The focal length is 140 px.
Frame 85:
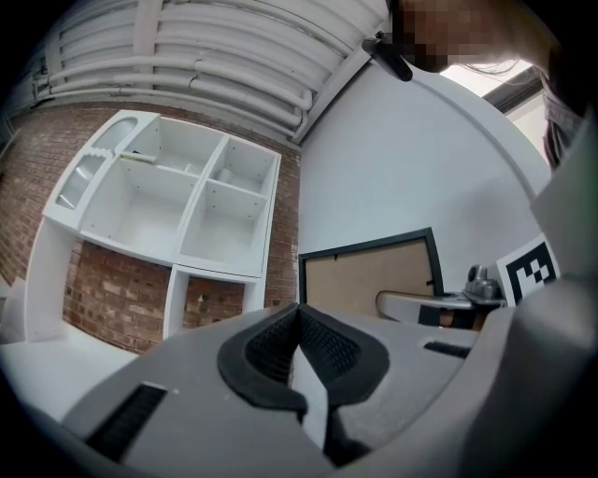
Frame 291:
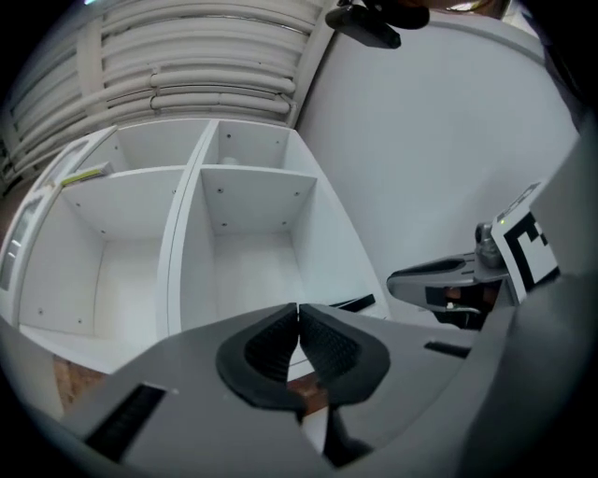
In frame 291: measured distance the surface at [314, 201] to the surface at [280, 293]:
28.5 cm
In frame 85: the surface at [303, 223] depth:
102.8 cm
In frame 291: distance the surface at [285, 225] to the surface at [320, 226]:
17.2 cm
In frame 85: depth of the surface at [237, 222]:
74.2 cm
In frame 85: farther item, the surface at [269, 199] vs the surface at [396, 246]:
the surface at [269, 199]
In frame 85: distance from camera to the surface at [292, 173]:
125.5 cm
